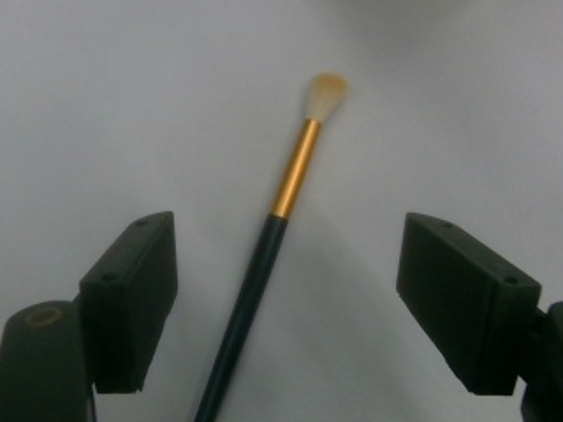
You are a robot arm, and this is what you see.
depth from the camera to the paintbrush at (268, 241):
5.2 inches
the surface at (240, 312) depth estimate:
5.1 inches
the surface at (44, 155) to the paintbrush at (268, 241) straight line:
3.3 inches
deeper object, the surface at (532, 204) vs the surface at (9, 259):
the surface at (532, 204)
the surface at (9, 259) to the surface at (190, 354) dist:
2.8 inches
